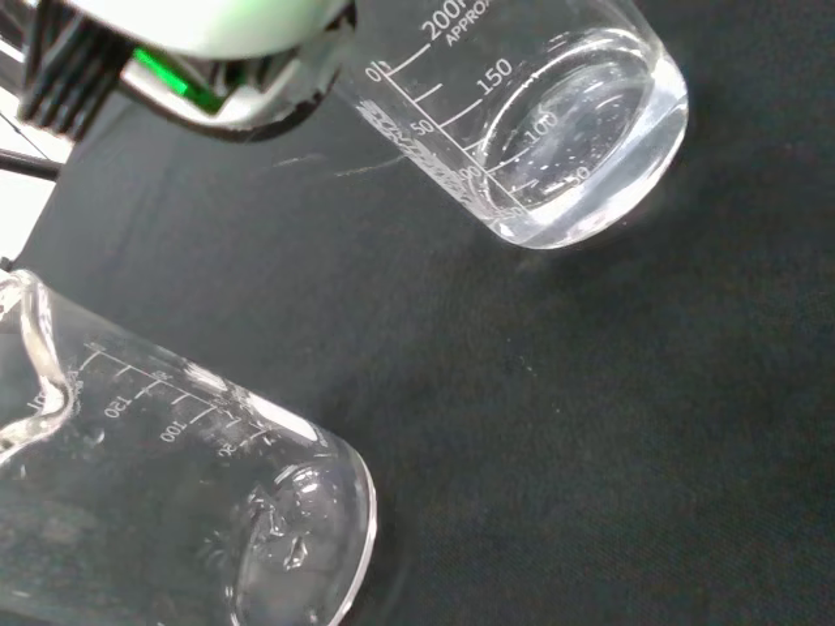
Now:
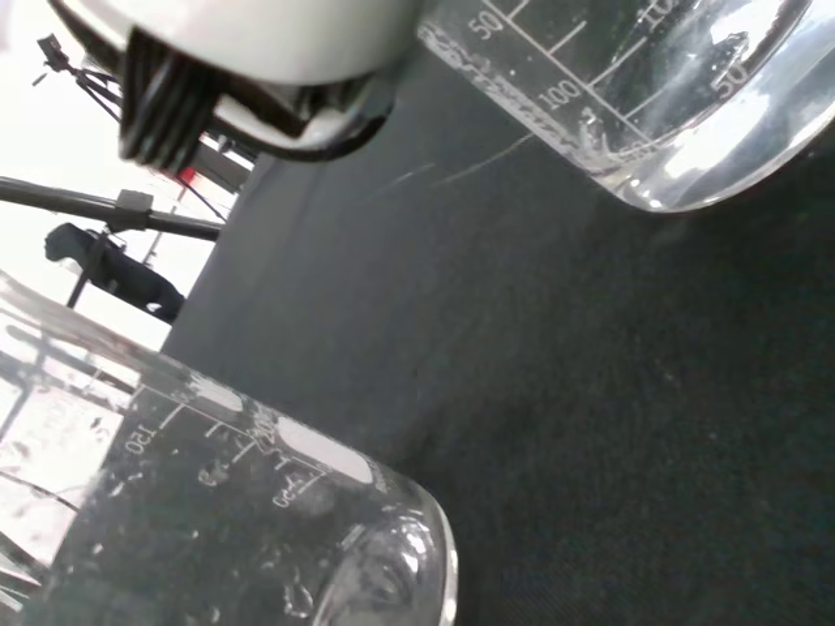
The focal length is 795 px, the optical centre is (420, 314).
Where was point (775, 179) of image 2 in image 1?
[601, 237]
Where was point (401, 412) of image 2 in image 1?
[311, 378]
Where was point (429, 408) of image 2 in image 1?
[339, 377]
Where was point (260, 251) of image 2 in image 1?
[122, 201]
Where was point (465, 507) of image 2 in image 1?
[377, 455]
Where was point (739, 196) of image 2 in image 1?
[577, 245]
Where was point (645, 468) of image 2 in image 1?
[513, 430]
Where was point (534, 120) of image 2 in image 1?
[443, 181]
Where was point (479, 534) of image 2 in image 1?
[391, 473]
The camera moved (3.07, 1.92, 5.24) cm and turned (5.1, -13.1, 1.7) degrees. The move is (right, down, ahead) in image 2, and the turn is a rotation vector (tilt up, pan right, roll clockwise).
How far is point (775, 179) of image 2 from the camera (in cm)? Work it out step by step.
In image 1: (601, 237)
Lens distortion: small
Without the rotation = (601, 237) rotated by (-5.1, 13.1, -1.7) degrees = (803, 296)
Parallax in y = 296 − 179 = 117 px
Pixels from centre = 296 − 314 = -18 px
Depth = (focal length × move down − pixels from centre × move ahead) ÷ parallax = (795 × 1.92 − (-18) × 5.24) ÷ 117 = (1526.4 − (-94.32)) ÷ 117 = 1620.72 ÷ 117 = 13.9 cm
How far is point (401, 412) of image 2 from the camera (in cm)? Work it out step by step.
In image 1: (311, 378)
Lens distortion: small
Without the rotation = (311, 378) rotated by (-5.1, 13.1, -1.7) degrees = (497, 450)
Parallax in x = 497 − 401 = 96 px
Pixels from centre = 497 − 420 = 77 px
Depth = (focal length × move right − pixels from centre × move ahead) ÷ parallax = (795 × 3.07 − 77 × 5.24) ÷ 96 = (2440.65 − 403.48) ÷ 96 = 2037.17 ÷ 96 = 21.2 cm
